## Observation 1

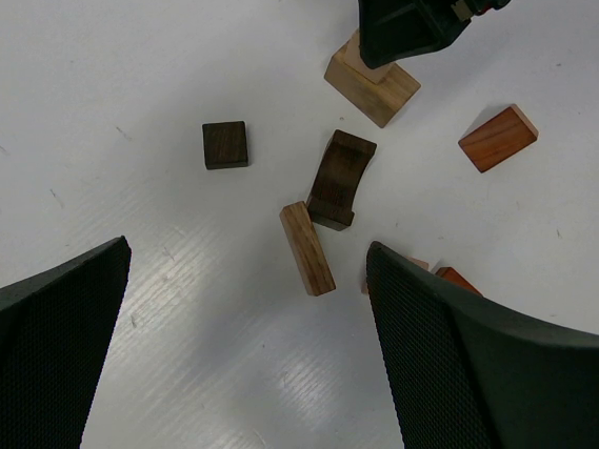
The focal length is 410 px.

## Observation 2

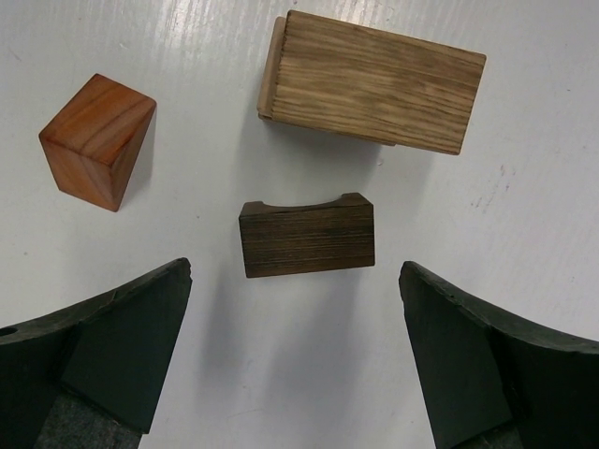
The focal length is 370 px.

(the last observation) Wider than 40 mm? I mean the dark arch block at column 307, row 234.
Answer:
no
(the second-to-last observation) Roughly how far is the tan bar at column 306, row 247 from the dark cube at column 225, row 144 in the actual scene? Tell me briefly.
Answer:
Estimated: 90 mm.
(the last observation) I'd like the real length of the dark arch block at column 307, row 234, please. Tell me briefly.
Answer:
Roughly 59 mm.
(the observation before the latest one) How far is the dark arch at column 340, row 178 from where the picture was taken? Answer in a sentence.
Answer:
It's 286 mm away.
